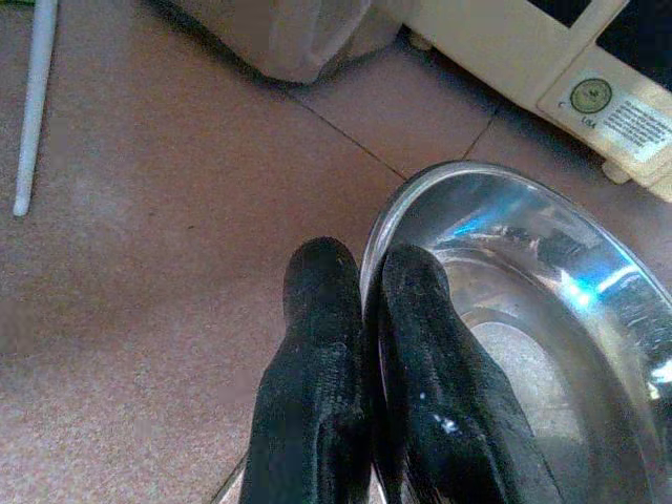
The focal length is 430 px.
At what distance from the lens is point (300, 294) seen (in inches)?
3.20

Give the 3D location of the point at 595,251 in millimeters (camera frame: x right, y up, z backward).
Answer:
(103, 0, -170)

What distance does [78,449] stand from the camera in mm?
96

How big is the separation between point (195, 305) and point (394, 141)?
0.393 feet

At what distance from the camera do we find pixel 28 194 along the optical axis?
0.402 ft

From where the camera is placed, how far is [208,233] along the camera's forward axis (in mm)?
139

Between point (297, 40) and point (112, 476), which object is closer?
point (112, 476)

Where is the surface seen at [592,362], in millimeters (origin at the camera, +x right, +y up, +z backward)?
(101, -44, -169)

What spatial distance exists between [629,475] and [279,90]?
0.204 m

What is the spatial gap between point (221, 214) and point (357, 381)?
0.325 feet

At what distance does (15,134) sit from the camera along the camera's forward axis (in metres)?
0.133

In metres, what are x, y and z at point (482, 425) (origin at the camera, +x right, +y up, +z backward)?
(0.019, -0.023, -0.055)

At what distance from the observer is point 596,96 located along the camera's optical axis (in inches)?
8.36

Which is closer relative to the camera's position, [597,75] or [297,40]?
[297,40]

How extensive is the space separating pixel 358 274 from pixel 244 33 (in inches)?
5.20

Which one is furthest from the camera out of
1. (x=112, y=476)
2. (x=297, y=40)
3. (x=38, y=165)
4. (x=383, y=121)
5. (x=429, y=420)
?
(x=383, y=121)

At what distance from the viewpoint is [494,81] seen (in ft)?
0.764

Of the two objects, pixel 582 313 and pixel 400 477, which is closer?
pixel 400 477

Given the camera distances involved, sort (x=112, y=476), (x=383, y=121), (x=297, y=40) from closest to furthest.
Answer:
(x=112, y=476) → (x=297, y=40) → (x=383, y=121)

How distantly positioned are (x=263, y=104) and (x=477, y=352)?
151mm

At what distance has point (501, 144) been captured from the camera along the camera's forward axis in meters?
0.226

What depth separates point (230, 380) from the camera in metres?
0.116

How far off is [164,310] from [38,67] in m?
0.103
